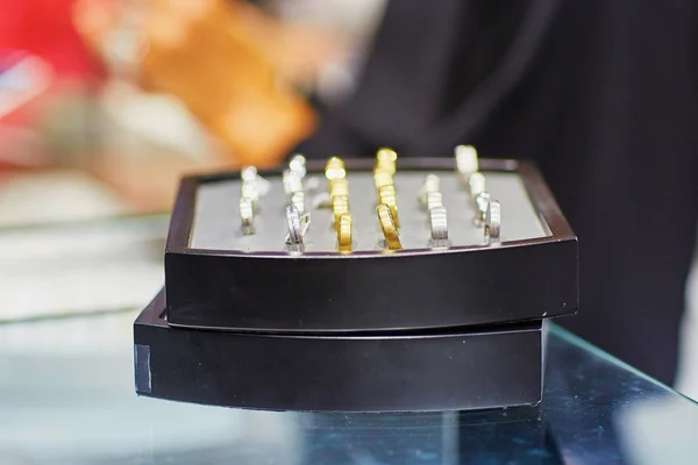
dist the silver ring located at column 294, row 229 to the black display tray located at column 375, row 273: 1.7 in
the gray foam ring holder z-depth: 24.3 in
the surface at column 407, row 398 vs the surface at column 112, row 378 closest: The surface at column 407, row 398
